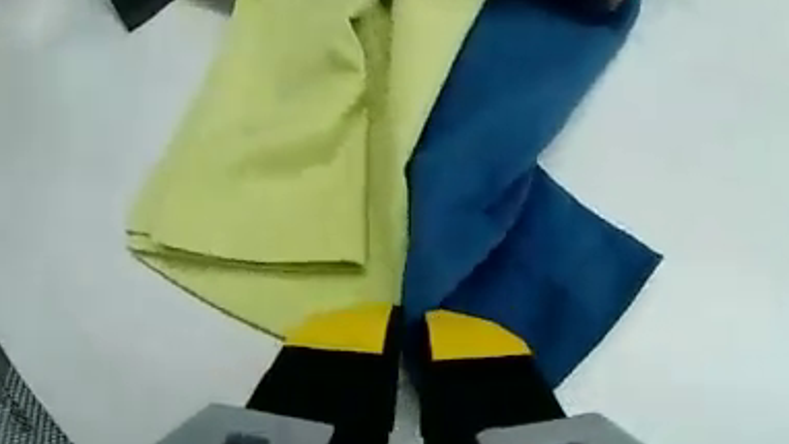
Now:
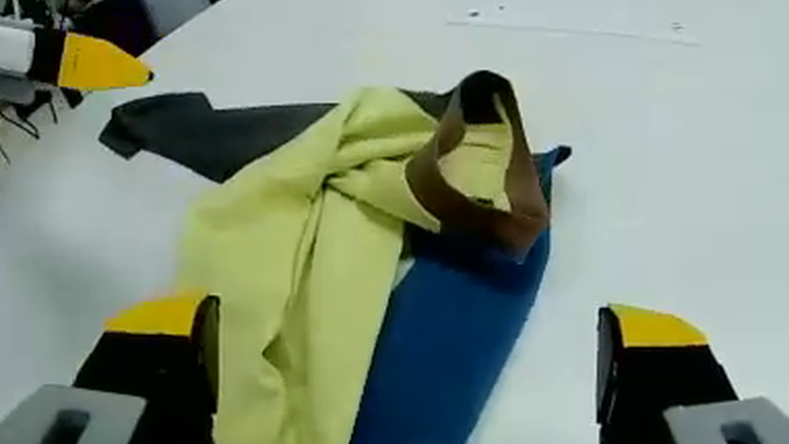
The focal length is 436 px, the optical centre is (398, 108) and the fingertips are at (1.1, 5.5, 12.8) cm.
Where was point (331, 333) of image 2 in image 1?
[424, 14]
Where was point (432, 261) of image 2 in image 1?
out of view
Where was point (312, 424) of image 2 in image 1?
[389, 103]
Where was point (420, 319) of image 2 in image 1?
[504, 39]
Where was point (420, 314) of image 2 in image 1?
[504, 36]
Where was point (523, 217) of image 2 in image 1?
out of view
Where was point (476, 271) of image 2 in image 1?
[563, 10]
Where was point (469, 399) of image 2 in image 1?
[553, 109]
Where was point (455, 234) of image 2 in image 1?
out of view
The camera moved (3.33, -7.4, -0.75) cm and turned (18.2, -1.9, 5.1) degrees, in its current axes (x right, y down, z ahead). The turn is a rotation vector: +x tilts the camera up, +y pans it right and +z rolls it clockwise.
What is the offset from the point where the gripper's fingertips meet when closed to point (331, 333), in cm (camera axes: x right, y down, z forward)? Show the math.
Match in image 1: (424, 14)
Lens distortion: too large to triangulate
Estimated depth ≈ 18.5 cm
Right of the camera ≈ -3.2 cm
Down from the camera ≈ 10.6 cm
Offset = (right, down, depth) − fingertips = (-3.2, 10.6, 18.5) − (1.1, 5.5, 12.8) = (-4.3, 5.1, 5.7) cm
Between the fingers? no
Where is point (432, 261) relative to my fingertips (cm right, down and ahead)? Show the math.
Match in image 1: out of view, so can't triangulate
Estimated depth ≈ 21.5 cm
Right of the camera ≈ 1.7 cm
Down from the camera ≈ 7.9 cm
Offset = (right, down, depth) − fingertips = (1.7, 7.9, 21.5) − (1.1, 5.5, 12.8) = (0.6, 2.4, 8.7) cm
Between the fingers? no
